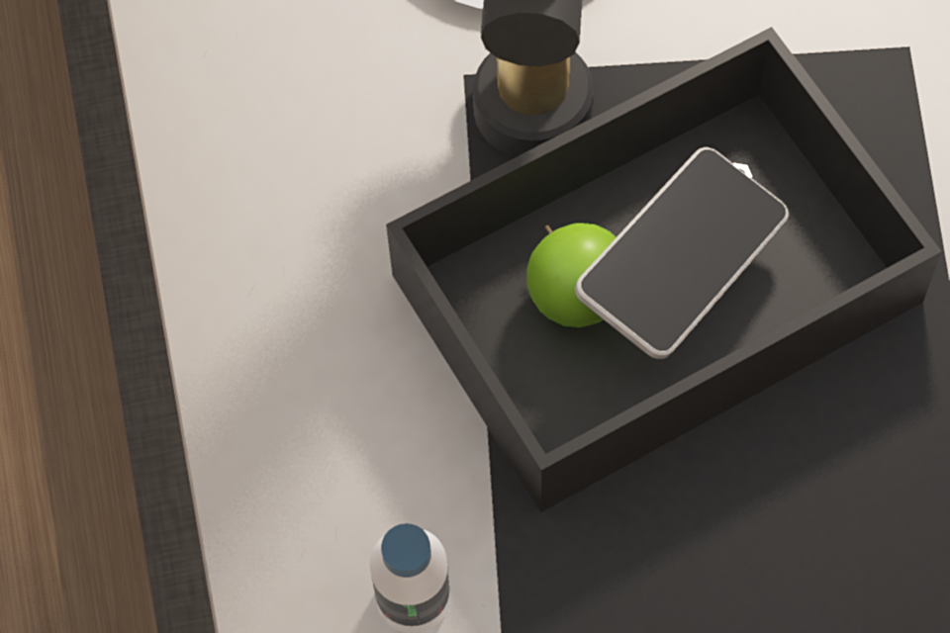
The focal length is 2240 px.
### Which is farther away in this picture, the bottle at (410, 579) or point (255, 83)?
point (255, 83)

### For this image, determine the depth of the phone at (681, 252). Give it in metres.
1.46

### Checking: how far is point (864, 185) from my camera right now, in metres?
1.49

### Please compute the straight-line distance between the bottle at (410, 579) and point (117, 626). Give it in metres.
0.54

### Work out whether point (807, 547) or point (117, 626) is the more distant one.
point (117, 626)

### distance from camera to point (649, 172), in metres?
1.56

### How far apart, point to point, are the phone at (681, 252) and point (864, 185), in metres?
0.14

